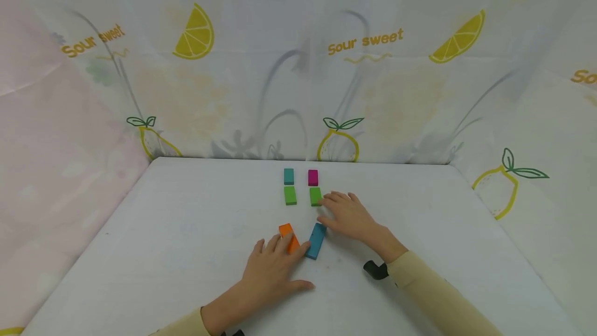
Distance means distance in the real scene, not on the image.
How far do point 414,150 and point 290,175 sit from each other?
15.55 inches

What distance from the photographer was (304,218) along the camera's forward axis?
21.55 inches

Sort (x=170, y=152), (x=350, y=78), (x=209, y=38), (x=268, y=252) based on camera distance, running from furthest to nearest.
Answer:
(x=170, y=152), (x=350, y=78), (x=209, y=38), (x=268, y=252)

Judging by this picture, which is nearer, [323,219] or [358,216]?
[358,216]

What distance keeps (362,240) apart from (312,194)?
0.697 ft

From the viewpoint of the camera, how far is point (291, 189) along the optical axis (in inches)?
23.90

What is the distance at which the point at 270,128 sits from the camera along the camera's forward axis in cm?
63.3

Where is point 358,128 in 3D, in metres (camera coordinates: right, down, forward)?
(0.155, -0.126, 0.635)

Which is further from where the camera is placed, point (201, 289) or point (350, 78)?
point (350, 78)

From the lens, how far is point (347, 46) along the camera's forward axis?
48.9 centimetres

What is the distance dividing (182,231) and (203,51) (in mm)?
454

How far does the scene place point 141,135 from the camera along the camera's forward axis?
2.160ft

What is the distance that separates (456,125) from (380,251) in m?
0.48

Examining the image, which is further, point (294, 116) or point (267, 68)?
point (294, 116)

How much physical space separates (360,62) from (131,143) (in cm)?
64.7

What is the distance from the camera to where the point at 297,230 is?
51.6 centimetres

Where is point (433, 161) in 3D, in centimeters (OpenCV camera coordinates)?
(41.7, -2.2, 71.2)

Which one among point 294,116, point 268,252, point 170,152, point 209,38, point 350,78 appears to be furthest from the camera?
point 170,152

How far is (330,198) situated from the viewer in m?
0.52

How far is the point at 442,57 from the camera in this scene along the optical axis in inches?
19.35

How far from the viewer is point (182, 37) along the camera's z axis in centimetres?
46.3

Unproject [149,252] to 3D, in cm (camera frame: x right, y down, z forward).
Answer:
(-33.2, 20.1, 47.3)

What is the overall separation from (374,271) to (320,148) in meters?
0.40
